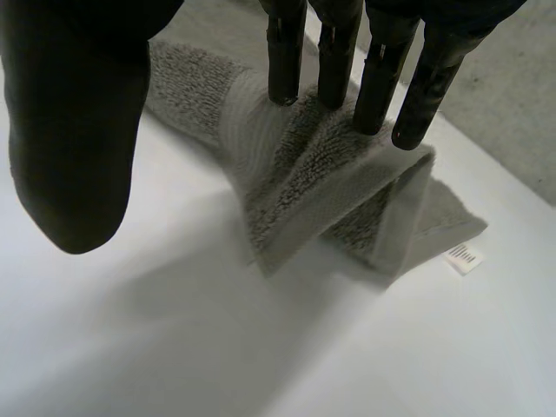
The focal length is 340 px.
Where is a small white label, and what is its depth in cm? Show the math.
Location: (464, 256)
Edges: (454, 248), (474, 268)
Apparent size = √((474 - 454)² + (268 - 248)²) = 28 px
True size ≈ 2.2 cm
Depth = focal length · true size / apparent size = 340 · 2.2 / 28 = 26.7 cm
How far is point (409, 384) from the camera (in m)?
0.178
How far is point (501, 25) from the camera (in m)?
0.536
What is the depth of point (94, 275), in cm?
14.3
